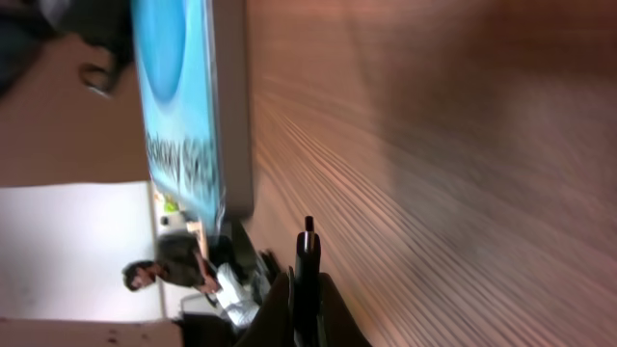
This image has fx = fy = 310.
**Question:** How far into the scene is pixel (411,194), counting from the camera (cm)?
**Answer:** About 22.0 cm from the camera.

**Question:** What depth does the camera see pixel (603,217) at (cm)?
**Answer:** Looks like 12.5 cm.

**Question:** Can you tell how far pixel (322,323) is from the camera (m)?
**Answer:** The camera is 0.063 m from pixel (322,323).

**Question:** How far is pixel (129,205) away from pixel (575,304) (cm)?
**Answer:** Approximately 302.6 cm.

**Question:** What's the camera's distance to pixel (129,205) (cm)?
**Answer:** Maybe 267.4 cm.

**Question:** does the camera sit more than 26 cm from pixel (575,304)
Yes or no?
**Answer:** no

